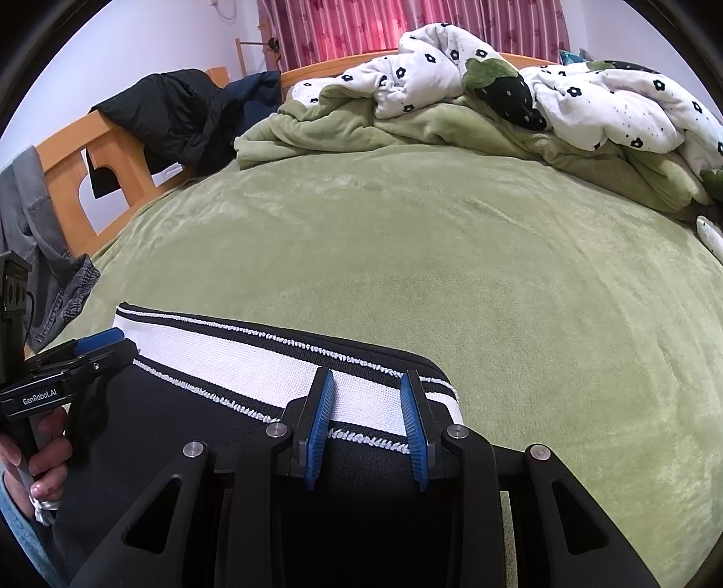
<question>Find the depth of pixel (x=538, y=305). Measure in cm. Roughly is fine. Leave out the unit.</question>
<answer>19</answer>
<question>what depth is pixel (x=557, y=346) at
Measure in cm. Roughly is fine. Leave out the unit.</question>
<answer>16</answer>
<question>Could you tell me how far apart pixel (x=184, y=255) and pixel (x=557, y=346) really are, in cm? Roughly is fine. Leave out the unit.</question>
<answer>44</answer>
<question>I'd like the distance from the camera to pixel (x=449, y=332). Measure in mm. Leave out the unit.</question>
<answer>182</answer>
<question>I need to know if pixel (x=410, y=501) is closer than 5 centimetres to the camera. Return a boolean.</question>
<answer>false</answer>
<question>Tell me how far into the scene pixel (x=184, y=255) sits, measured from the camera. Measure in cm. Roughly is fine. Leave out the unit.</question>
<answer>34</answer>
